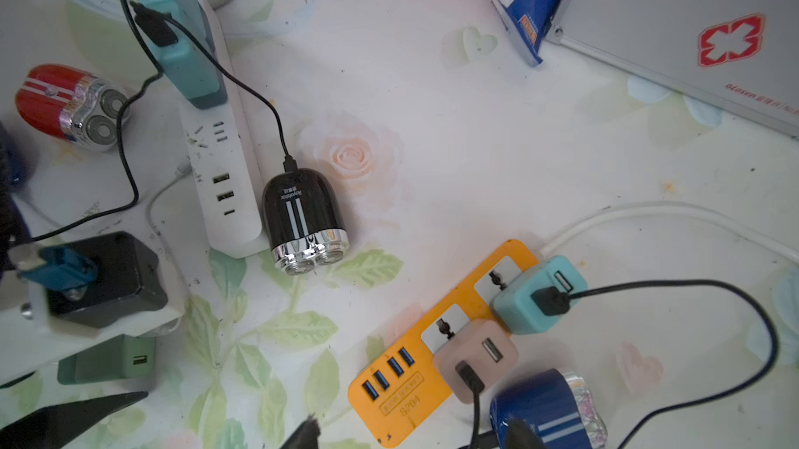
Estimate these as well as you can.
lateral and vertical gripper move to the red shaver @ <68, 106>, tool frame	left: 27.0 centimetres and up: 9.0 centimetres
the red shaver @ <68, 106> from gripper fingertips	34.3 centimetres
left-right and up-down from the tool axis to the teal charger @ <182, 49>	left: 15.2 centimetres and up: 12.0 centimetres
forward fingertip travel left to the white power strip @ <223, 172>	16.8 centimetres
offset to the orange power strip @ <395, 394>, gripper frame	left: 1.2 centimetres, down: 7.3 centimetres and forward: 7.8 centimetres
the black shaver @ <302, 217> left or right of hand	left
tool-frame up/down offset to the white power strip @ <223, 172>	up: 4.7 centimetres
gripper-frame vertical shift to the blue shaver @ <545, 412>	down: 7.9 centimetres
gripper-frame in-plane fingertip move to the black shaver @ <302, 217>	left: 8.1 centimetres and up: 2.1 centimetres
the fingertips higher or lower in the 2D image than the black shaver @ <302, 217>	lower
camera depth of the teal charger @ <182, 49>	19.1 centimetres
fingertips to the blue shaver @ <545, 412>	13.7 centimetres
